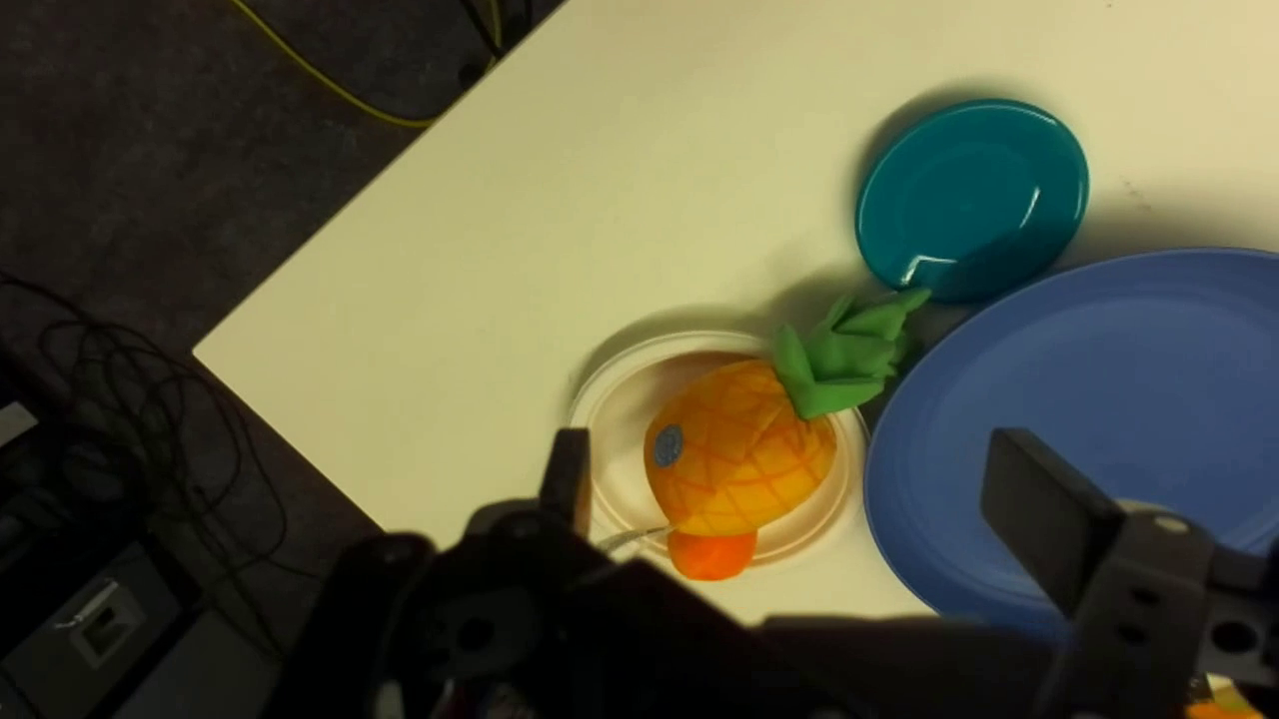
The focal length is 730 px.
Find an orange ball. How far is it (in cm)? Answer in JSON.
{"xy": [712, 557], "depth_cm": 42.6}
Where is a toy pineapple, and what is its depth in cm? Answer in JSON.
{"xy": [739, 437], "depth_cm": 34.5}
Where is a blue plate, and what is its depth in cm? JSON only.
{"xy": [974, 191], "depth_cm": 33.6}
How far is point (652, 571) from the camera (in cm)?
9.7
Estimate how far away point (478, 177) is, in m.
0.376
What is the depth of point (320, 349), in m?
0.450
